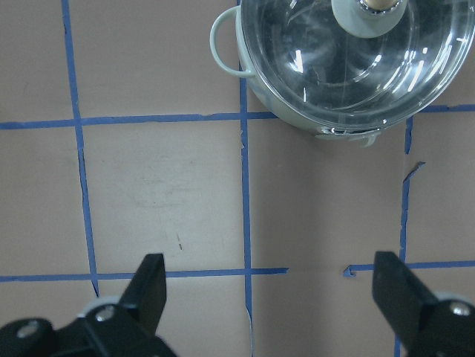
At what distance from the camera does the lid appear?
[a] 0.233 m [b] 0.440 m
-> b
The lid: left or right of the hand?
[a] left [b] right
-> b
